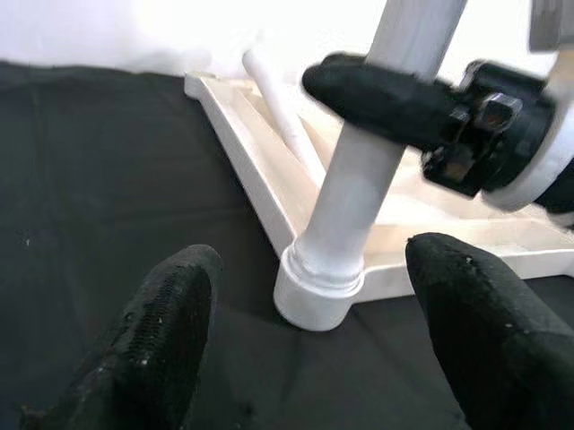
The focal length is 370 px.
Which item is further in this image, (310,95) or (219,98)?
(219,98)

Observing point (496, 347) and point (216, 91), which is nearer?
point (496, 347)

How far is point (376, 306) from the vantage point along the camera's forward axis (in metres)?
0.278

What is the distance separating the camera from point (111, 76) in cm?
55.8

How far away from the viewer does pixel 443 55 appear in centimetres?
16.5

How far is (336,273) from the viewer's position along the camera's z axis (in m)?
0.221

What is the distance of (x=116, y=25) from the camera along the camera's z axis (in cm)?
55.5

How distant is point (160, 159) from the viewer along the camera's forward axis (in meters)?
0.380

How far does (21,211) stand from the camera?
264 millimetres

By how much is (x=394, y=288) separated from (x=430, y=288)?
20.0cm

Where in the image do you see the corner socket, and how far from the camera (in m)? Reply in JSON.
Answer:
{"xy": [319, 284], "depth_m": 0.224}

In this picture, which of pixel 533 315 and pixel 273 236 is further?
pixel 273 236

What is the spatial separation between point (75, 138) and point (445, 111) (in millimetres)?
363

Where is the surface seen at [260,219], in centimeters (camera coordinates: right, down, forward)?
(-2.5, 0.3, 31.4)

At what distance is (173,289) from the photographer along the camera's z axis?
71 mm

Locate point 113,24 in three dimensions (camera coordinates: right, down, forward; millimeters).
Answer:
(-268, -291, 552)

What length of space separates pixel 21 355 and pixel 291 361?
0.141 meters

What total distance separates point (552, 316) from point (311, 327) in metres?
0.188
